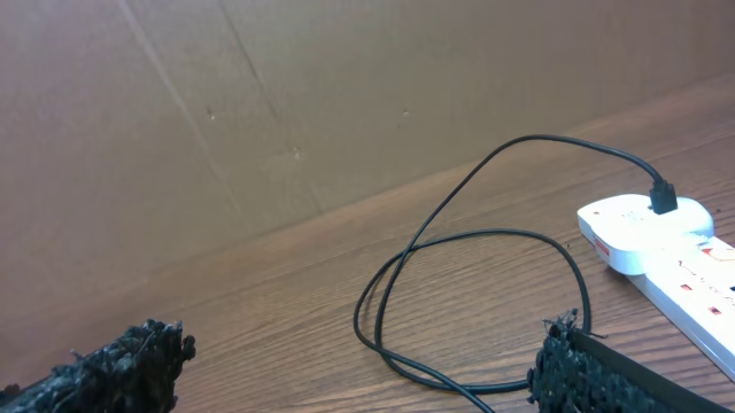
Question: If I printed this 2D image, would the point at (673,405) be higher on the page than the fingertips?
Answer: No

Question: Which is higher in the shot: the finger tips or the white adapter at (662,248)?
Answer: The white adapter at (662,248)

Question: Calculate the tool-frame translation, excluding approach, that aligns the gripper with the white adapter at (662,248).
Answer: Right: 20.6 cm, then down: 6.3 cm

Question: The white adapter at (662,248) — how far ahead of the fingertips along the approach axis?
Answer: 15.0 cm

